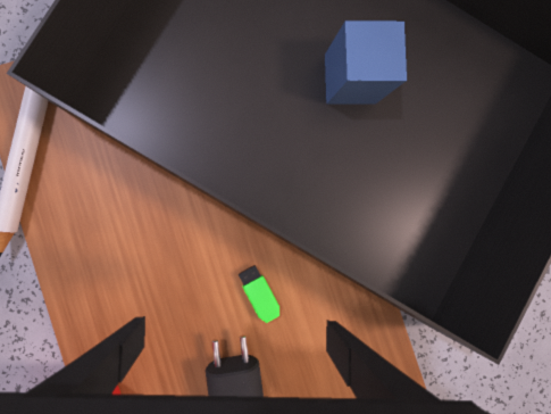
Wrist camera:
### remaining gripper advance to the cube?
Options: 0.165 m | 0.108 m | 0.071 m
0.071 m

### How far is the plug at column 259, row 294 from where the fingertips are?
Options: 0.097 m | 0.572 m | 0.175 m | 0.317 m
0.097 m

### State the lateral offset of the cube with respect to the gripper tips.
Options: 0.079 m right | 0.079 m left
0.079 m right

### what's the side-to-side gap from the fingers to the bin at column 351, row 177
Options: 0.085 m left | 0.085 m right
0.085 m right

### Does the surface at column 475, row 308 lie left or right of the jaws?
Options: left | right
right

